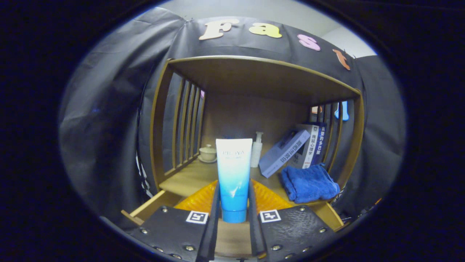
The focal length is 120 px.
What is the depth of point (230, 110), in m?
0.560
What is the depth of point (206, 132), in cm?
58.0
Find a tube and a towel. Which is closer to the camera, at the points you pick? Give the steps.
Tube: at (233, 174), depth ≈ 11.6 cm
Towel: at (308, 183), depth ≈ 26.0 cm
Compare the depths: 11.6 < 26.0
Closer to the camera: tube
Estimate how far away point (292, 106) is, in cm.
53.4
